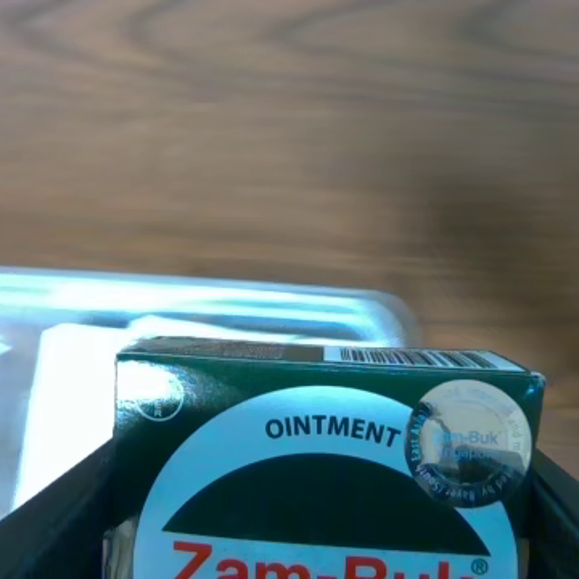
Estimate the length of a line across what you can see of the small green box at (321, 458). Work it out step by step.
Real span ~ 5.8 cm
Edge pixels: (116, 458), (529, 458)
Apparent span = 529 - 116 = 413 px
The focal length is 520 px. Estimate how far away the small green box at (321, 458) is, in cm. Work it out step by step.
Depth = focal length * real span / apparent span = 520 * 5.8 / 413 = 7.3 cm
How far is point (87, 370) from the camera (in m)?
0.282
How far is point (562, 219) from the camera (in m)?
0.326
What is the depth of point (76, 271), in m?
0.333
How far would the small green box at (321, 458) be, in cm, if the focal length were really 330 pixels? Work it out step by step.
Depth = focal length * real span / apparent span = 330 * 5.8 / 413 = 4.6 cm
